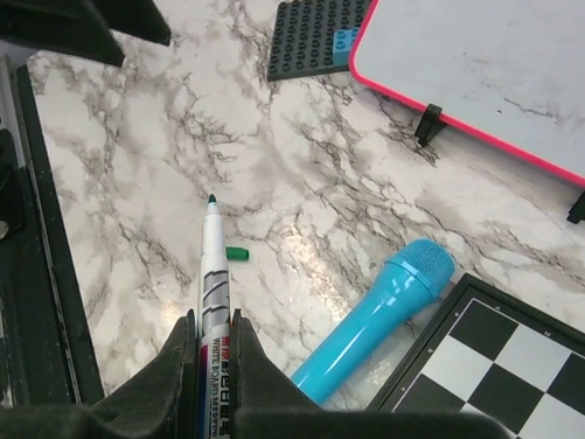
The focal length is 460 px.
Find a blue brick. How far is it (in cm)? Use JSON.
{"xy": [345, 37], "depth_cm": 50.1}
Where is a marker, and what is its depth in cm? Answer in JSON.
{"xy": [213, 248], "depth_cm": 15.6}
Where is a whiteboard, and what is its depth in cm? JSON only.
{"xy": [510, 58], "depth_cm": 37.6}
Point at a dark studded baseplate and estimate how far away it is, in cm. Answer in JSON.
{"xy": [308, 21], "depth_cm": 56.1}
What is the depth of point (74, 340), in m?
0.481
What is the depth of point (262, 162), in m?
0.497
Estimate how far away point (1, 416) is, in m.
0.037
